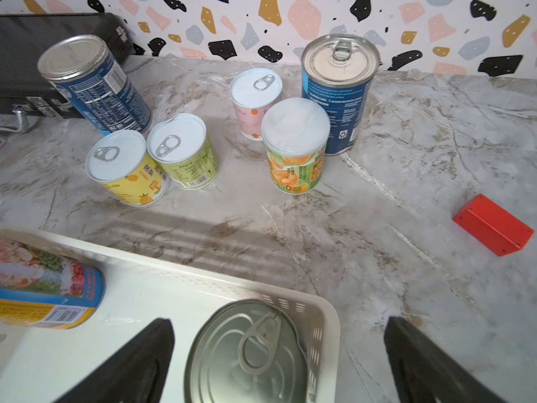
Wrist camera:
Am I to the right of the pink can at (257, 86), meaning I should slide left? Reply YES or NO. YES
What two moves in the plane at right angles to the fingers would put the TCP in line with the navy can at (78, 64)? 25.9cm left, 10.3cm up
What is the remaining forward travel for the fingers to reach the navy can at (78, 64)? 26.2cm
For the white-lidded can at (179, 144), what's the left/right correction for the gripper? 12.8cm left
In which lateral direction, left or right, does the small red block at (496, 228) sit relative to the gripper? right
From the end effector's own viewpoint, up or down to point at the pink can at (257, 86)? up
In the direction the fingers point, how far is the pink can at (257, 86) ahead of the jaws? 28.9cm
